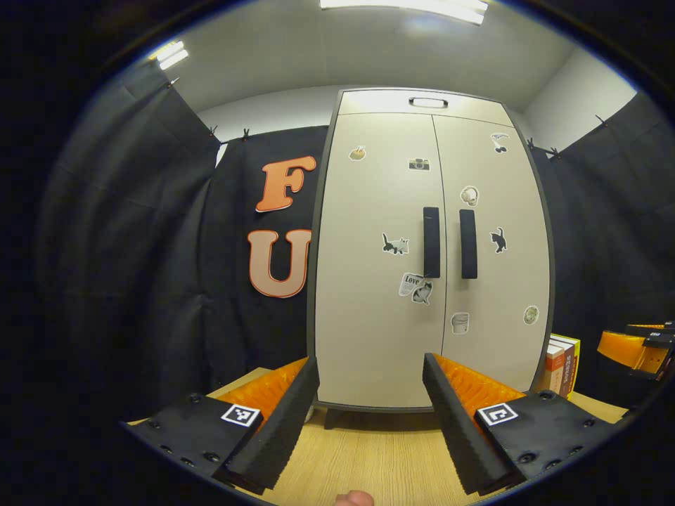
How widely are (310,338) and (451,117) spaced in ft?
2.332

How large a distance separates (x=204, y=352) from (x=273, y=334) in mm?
397

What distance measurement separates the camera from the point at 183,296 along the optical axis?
836 mm

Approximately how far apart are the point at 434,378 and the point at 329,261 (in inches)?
13.96

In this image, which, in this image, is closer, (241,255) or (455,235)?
(455,235)

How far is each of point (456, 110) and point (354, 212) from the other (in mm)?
459

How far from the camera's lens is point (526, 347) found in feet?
1.059

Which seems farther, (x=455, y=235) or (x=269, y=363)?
(x=269, y=363)

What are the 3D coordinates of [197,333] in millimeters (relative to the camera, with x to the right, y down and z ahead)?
(-681, 421, 861)

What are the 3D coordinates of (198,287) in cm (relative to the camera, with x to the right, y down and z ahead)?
(-66.8, 17.7, 91.6)

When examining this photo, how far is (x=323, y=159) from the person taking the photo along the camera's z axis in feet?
1.633

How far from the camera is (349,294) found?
0.430m

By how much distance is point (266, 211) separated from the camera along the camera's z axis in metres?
1.032

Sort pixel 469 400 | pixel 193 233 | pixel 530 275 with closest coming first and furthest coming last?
1. pixel 469 400
2. pixel 530 275
3. pixel 193 233

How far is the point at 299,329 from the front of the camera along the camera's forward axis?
950 millimetres

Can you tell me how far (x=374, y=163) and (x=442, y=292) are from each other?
0.346 metres

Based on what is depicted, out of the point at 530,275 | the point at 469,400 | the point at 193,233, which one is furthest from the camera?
the point at 193,233

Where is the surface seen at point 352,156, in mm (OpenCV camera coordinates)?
(29, -255, 480)

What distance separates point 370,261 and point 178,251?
2.950ft

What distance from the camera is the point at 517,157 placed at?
14.79 inches

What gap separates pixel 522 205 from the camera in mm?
361

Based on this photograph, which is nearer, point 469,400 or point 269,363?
point 469,400

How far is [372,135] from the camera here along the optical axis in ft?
1.576
